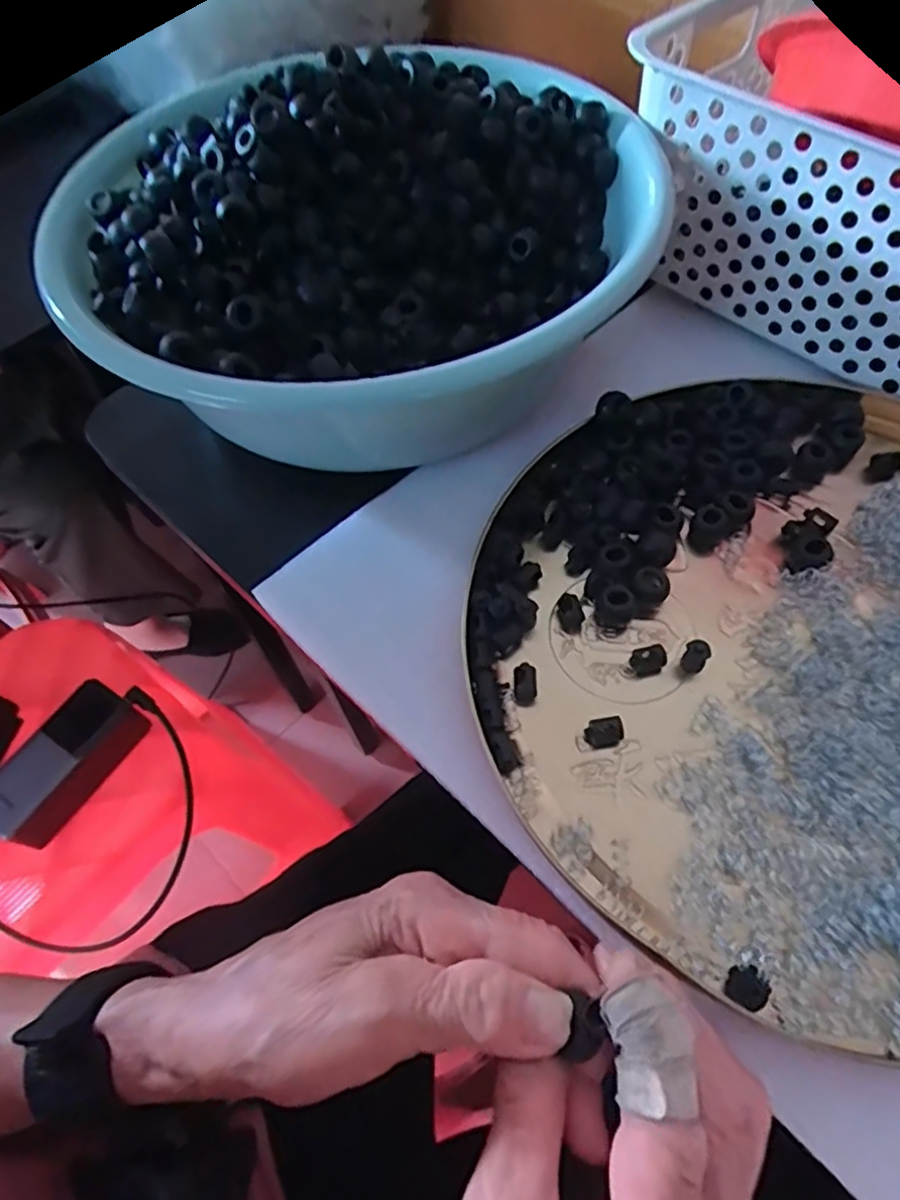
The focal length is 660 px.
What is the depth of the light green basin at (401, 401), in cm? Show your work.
Opposite edges: (31, 253), (663, 249)
Actual span ≈ 32.2 cm
Apparent span = √((663 − 31)² + (253 − 249)²) = 632 px
Distance = focal length × actual span ÷ apparent span = 660 × 32.2 ÷ 632 = 33.6 cm
